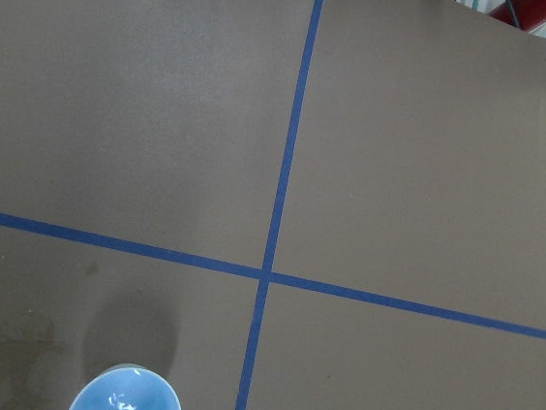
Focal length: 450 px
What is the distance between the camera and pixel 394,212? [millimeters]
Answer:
489 mm
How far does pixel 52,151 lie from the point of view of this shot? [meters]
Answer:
0.397 m
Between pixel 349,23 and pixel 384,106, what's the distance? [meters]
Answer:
0.101 m
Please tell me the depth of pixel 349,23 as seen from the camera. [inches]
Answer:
19.8 in
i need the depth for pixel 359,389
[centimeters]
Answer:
45.3 cm
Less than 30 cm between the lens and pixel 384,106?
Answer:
no
